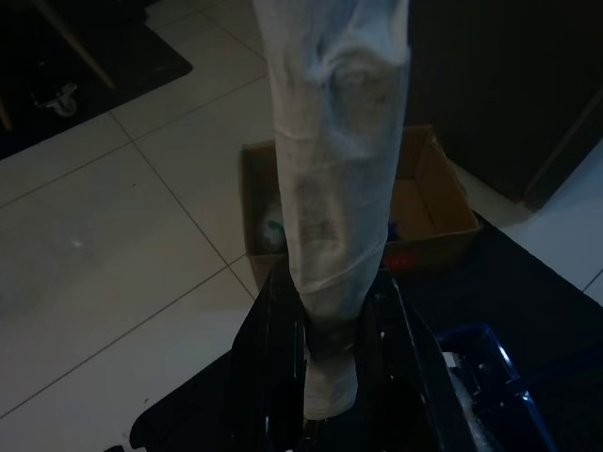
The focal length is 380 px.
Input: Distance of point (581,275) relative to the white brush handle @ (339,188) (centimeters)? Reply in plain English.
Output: Measured in 3D, the distance from the white brush handle @ (339,188) to point (581,275) is 92.5 centimetres.
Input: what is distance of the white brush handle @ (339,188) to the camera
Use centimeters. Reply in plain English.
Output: The white brush handle @ (339,188) has a depth from the camera of 5.9 centimetres.
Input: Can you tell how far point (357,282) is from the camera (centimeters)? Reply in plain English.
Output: Relative to the camera, point (357,282) sits at a depth of 7.1 centimetres.
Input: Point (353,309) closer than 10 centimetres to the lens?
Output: yes
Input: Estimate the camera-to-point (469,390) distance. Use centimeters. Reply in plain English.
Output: Looking through the camera, point (469,390) is about 64.9 centimetres away.
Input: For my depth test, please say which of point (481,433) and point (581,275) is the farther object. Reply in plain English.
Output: Between point (481,433) and point (581,275), the one lying at greater depth is point (581,275).
